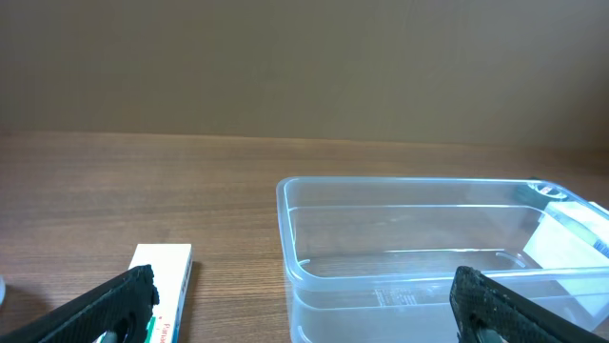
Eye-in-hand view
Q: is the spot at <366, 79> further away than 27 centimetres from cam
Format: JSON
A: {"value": true}
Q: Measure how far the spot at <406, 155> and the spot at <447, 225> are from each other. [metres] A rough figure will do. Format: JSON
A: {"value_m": 0.27}
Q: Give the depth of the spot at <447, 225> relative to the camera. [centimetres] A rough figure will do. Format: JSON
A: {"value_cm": 36}
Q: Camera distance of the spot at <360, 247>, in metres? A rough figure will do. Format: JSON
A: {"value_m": 0.35}
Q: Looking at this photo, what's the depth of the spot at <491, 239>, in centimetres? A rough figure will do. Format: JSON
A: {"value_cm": 38}
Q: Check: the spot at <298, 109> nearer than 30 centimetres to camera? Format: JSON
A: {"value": false}
